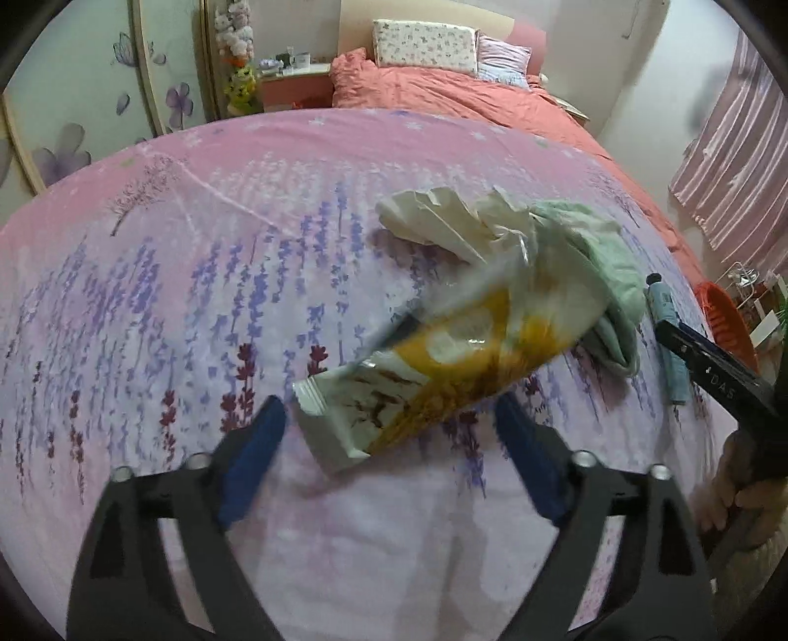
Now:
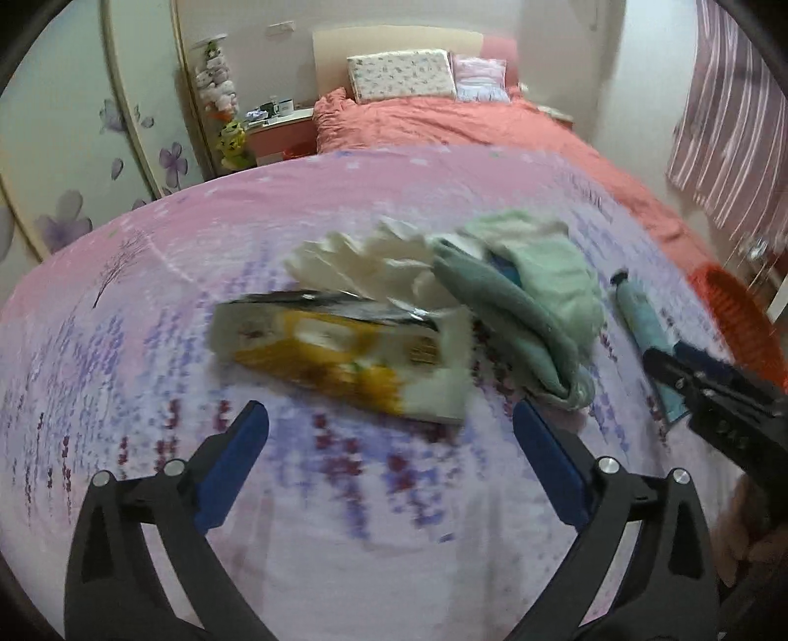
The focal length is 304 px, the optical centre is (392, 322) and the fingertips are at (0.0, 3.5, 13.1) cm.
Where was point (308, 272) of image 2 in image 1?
[414, 223]
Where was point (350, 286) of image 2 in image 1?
[463, 245]
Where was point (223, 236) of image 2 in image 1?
[282, 171]
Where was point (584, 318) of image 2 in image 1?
[637, 306]
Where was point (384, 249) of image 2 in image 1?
[496, 215]
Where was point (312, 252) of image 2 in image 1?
[422, 204]
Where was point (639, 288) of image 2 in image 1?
[666, 290]
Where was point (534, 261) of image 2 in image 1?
[601, 251]
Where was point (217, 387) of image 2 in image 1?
[309, 331]
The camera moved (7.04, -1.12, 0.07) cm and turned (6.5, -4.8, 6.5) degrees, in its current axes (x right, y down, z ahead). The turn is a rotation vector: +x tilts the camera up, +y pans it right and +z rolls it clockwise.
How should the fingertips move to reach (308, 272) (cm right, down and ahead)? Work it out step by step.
Same point in image 1: (414, 223)
Lens distortion: small
With the camera's turn undone = (414, 223) rotated by (-6.5, 4.8, -6.5) degrees = (430, 256)
Disparity in x = 430 - 308 = 122 px
Pixels from centre = 430 - 392 = 38 px
Depth = (focal length · move right - pixels from centre · move ahead) / disparity = (304 · 7.04 - 38 · 0.07) / 122 = (2140.16 - 2.66) / 122 = 2137.5 / 122 = 17.5 cm
Right of the camera ≈ -5.0 cm
Down from the camera ≈ -2.9 cm
From the fingertips = (right, down, depth) - fingertips = (-5.0, -2.9, 17.5) - (0.0, 3.5, 13.1) = (-5.0, -6.4, 4.4) cm
Between the fingers? no
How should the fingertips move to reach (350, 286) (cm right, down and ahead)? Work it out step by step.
Same point in image 1: (463, 245)
Lens distortion: small
With the camera's turn undone = (463, 245) rotated by (-6.5, 4.8, -6.5) degrees = (481, 271)
Disparity in x = 481 - 350 = 131 px
Pixels from centre = 481 - 392 = 89 px
Depth = (focal length · move right - pixels from centre · move ahead) / disparity = (304 · 7.04 - 89 · 0.07) / 131 = (2140.16 - 6.23) / 131 = 2133.93 / 131 = 16.3 cm
Right of the camera = (x - centre x) · depth / focal length = (350 - 392) · 16.3 / 304 = -2.3 cm
Down from the camera = (y - centre y) · depth / focal length = (286 - 322) · 16.3 / 304 = -1.9 cm
From the fingertips = (right, down, depth) - fingertips = (-2.3, -1.9, 16.3) - (0.0, 3.5, 13.1) = (-2.3, -5.4, 3.2) cm
Between the fingers? no
